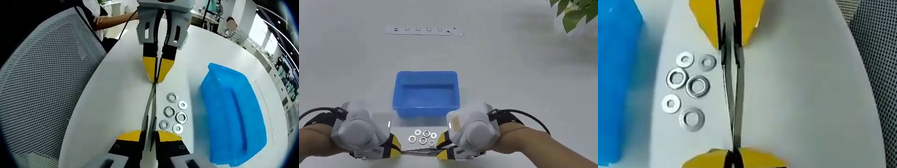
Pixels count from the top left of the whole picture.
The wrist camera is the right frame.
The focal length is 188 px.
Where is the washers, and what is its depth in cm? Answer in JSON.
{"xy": [688, 88], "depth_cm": 14.7}
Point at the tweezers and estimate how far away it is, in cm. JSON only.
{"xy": [739, 89], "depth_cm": 14.7}
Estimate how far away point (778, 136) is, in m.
0.127
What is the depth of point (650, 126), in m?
0.134
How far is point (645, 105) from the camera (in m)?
0.143
